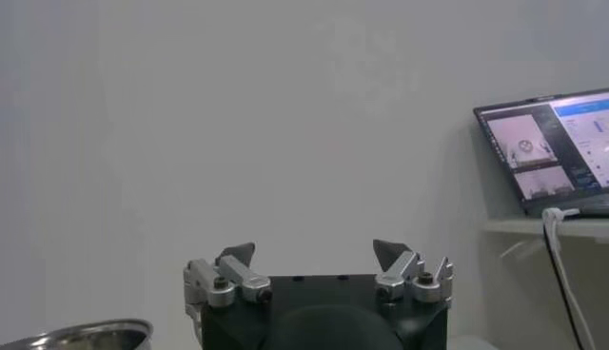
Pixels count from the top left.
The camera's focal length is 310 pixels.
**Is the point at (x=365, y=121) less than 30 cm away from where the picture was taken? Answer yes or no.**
no

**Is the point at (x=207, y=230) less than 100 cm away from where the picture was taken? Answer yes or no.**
yes

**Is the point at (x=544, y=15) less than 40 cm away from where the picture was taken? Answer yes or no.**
no

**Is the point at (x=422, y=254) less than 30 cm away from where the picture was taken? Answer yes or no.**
no

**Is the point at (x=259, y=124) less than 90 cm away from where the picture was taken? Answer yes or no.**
yes

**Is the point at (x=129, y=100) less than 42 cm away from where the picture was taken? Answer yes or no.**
no

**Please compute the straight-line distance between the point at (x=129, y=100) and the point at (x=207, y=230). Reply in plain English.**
In the real scene, the point at (x=129, y=100) and the point at (x=207, y=230) are separated by 31.1 cm, point to point.

